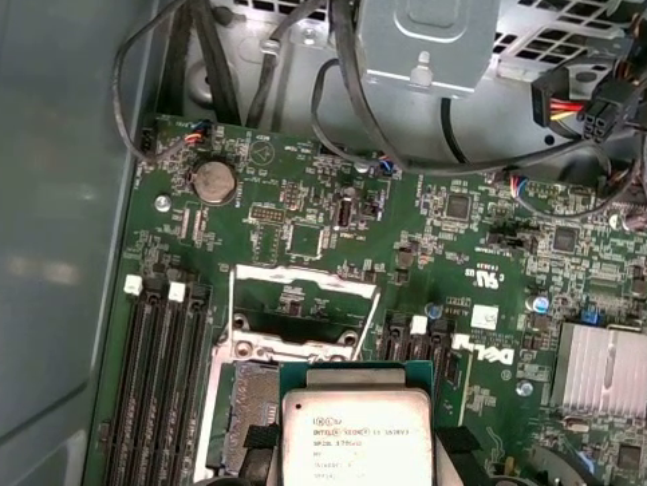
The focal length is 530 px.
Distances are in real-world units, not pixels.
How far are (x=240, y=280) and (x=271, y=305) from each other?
2.0 cm

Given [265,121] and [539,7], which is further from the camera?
[265,121]

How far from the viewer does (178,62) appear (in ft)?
0.913

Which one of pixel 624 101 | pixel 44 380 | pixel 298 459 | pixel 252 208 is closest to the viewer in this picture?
pixel 298 459

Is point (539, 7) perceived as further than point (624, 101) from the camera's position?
Yes

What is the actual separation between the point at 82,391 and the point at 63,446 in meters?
0.028

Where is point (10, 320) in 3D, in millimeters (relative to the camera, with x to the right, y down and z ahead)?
(-102, 25, 171)

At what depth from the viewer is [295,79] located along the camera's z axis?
0.923 ft

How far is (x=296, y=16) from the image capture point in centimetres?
25.8

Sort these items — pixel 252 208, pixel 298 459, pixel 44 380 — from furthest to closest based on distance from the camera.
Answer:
pixel 252 208 → pixel 44 380 → pixel 298 459

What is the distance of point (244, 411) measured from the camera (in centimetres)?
26.0

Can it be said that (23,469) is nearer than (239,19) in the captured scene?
Yes

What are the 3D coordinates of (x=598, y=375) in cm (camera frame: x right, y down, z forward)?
(13.7, 6.6, 26.2)

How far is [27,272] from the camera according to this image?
0.176m

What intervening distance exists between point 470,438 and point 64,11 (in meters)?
0.180

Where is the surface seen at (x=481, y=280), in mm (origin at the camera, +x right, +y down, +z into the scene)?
(81, 19, 270)

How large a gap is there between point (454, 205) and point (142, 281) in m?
0.160

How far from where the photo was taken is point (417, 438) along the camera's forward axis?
0.485 feet

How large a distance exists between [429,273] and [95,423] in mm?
181

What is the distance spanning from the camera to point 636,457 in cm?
27.2

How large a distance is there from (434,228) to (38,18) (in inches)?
7.51

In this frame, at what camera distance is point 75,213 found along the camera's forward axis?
0.207 metres

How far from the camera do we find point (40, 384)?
20.1 cm
